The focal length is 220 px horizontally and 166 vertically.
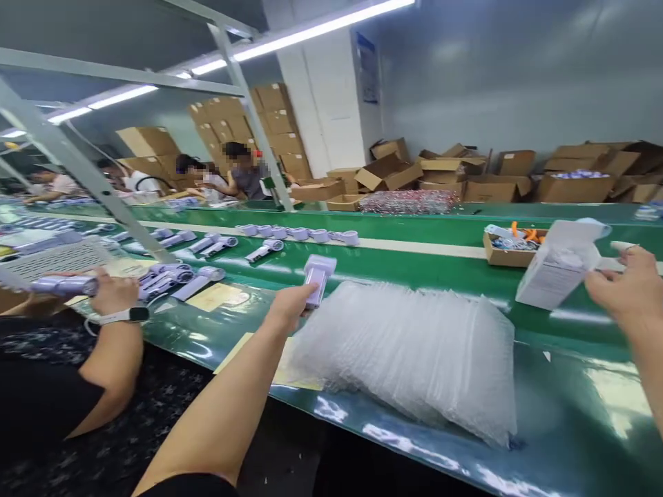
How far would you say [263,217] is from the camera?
177.1 centimetres

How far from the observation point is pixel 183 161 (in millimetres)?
2217

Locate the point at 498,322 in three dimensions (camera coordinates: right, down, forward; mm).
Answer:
(308, 181, 363)

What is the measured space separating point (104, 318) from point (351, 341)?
54.3 centimetres

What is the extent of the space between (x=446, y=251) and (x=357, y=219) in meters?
0.632

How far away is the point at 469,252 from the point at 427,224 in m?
0.462

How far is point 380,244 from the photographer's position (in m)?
0.823

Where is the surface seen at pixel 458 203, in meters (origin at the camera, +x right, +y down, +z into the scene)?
(0.683, -0.319, 1.079)

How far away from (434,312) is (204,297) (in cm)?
65.5

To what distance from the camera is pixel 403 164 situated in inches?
107.87

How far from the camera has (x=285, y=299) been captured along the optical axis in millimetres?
364

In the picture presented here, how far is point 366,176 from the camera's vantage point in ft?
9.396

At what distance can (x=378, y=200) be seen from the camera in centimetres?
116.4

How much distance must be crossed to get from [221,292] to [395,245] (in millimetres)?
613

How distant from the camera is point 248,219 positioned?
192.8 cm

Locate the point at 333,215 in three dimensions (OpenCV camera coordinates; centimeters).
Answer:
(1.5, -26.6, 131.9)

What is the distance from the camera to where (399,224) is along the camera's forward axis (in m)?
1.164

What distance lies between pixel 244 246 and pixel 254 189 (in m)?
1.348
